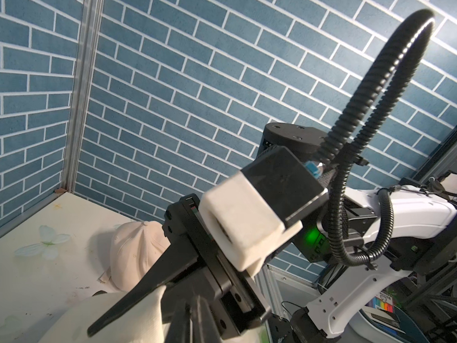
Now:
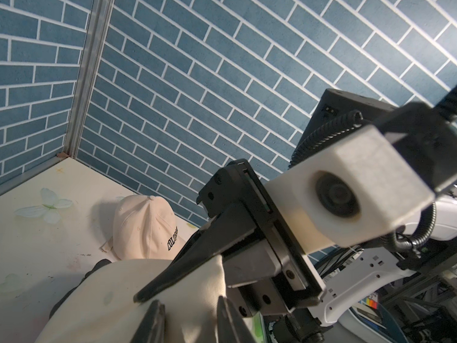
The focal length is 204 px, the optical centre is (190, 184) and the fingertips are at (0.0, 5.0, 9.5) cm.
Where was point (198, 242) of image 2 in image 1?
[148, 274]
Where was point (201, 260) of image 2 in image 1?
[146, 292]
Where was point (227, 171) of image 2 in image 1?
[175, 207]
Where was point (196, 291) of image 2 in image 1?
[138, 321]
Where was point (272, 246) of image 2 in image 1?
[213, 273]
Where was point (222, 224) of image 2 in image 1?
[168, 256]
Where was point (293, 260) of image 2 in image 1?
[239, 283]
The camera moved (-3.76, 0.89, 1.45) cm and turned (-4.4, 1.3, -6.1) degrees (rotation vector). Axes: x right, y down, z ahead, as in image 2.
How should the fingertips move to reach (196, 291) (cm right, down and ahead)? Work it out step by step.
Same point in image 1: (138, 321)
Lens distortion: small
Corrected for the turn = (138, 321) rotated by (4.4, -1.3, 6.1) degrees = (123, 294)
Shift in x = 123 − 196 = -73 px
Pixels from centre = 123 − 190 = -67 px
Depth = (focal length × move right − pixels from centre × move ahead) / shift = (204 × (-3.76) − (-67) × 1.45) / (-73) = (-767.04 − (-97.15)) / (-73) = -669.89 / (-73) = 9.2 cm
Right of the camera ≈ 0.2 cm
Down from the camera ≈ 4.4 cm
Offset = (right, down, depth) − fingertips = (0.2, 4.4, 9.2) − (0.0, 5.0, 9.5) = (0.2, -0.6, -0.3) cm
Is that point where the fingertips would close? yes
